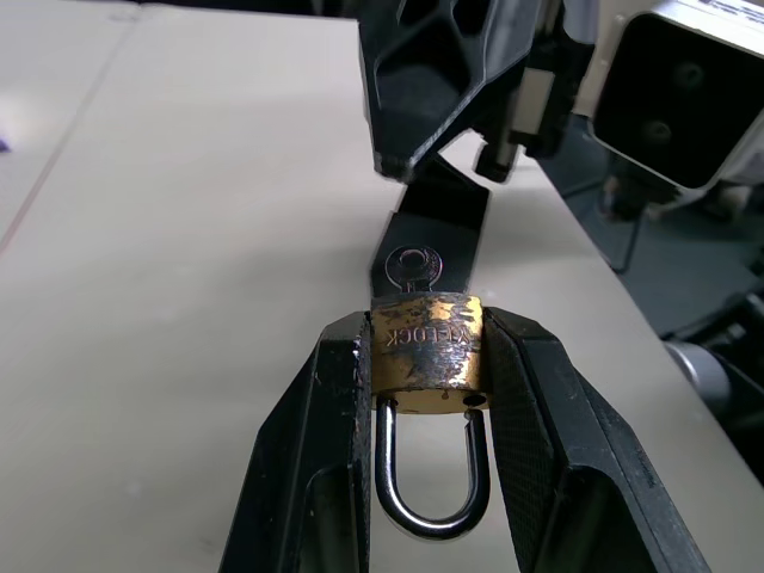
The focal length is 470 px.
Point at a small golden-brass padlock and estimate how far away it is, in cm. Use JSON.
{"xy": [425, 346], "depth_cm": 9.0}
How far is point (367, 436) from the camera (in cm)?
7.2
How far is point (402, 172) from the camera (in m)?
0.087
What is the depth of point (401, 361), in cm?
8.9
